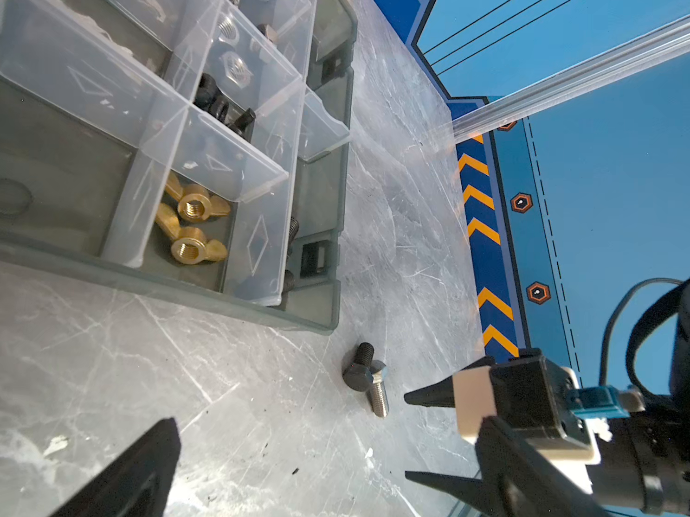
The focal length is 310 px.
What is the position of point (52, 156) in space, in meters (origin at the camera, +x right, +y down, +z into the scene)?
(-0.136, -0.044, 0.139)

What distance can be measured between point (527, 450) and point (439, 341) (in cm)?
42.2

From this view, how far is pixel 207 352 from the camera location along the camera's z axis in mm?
186

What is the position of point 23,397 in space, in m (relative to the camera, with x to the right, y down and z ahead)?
(-0.131, 0.053, 0.121)

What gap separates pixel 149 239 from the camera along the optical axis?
0.548 ft

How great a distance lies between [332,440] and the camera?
0.264 metres

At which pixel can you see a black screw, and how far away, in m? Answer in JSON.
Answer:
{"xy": [360, 370], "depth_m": 0.278}

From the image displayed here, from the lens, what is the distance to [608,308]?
64.6 centimetres

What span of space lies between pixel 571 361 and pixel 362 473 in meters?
0.586

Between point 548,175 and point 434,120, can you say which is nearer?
point 434,120

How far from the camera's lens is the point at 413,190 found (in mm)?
499

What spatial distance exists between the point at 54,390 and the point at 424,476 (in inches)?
8.78

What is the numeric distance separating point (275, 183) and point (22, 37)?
0.381 feet

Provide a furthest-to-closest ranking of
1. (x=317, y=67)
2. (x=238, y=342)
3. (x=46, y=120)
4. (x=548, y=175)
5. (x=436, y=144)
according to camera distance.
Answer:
(x=548, y=175) > (x=436, y=144) > (x=317, y=67) > (x=238, y=342) > (x=46, y=120)

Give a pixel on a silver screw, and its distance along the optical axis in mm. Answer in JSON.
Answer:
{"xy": [377, 397], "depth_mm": 307}

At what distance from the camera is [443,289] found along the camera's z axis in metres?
0.538

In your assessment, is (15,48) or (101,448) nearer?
(15,48)

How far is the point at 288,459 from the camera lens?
22.3 centimetres

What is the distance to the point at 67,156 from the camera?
0.143 meters
